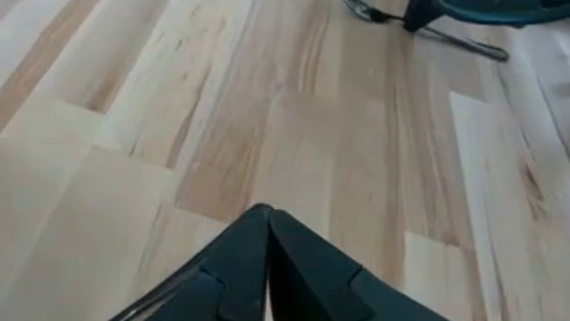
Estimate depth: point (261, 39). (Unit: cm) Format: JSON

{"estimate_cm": 34.6}

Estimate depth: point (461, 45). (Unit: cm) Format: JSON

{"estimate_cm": 42.9}

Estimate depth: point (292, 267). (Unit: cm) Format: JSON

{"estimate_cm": 8.0}

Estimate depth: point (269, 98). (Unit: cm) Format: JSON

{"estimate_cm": 30.9}

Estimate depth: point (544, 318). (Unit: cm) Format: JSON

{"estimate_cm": 26.9}

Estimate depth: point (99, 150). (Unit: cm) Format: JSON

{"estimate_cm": 24.1}

